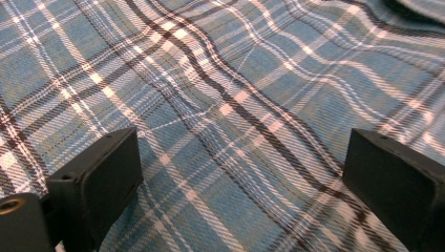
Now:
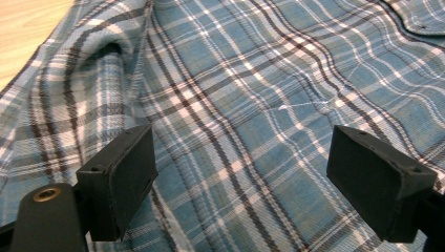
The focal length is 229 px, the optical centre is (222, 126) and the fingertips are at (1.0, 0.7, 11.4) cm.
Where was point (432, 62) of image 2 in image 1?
[350, 25]
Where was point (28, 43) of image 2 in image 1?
out of view
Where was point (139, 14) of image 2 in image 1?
out of view
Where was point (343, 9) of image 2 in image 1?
out of view
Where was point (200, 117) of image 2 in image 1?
[11, 176]
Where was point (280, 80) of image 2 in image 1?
[135, 93]
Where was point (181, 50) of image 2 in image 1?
out of view
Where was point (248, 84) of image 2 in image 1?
[91, 108]
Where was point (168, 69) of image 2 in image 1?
out of view
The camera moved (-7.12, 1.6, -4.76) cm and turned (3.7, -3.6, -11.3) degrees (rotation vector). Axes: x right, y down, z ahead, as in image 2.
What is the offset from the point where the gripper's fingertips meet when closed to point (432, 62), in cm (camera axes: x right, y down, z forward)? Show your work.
In image 1: (350, 25)
Lens distortion: small
Without the rotation = (350, 25) rotated by (-3.7, 3.6, 11.3) degrees = (383, 67)
Shift in x = 383 - 432 = -49 px
Pixels from centre = 383 - 222 = 161 px
Depth = (focal length * move right - pixels from centre * move ahead) / shift = (229 * (-7.12) - 161 * (-4.76)) / (-49) = (-1630.48 - (-766.36)) / (-49) = -864.12 / (-49) = 17.6 cm
Right of the camera ≈ 16.3 cm
Down from the camera ≈ -5.0 cm
Offset = (right, down, depth) - fingertips = (16.3, -5.0, 17.6) - (1.0, 0.7, 11.4) = (15.3, -5.7, 6.2) cm
Would closing now pinch that exact spot? no
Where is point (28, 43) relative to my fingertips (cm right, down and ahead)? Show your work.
In image 1: out of view, so can't triangulate
Depth by eye ≈ 17.1 cm
Right of the camera ≈ -14.7 cm
Down from the camera ≈ -6.3 cm
Offset = (right, down, depth) - fingertips = (-14.7, -6.3, 17.1) - (1.0, 0.7, 11.4) = (-15.7, -7.0, 5.7) cm
Would closing now pinch that exact spot? no
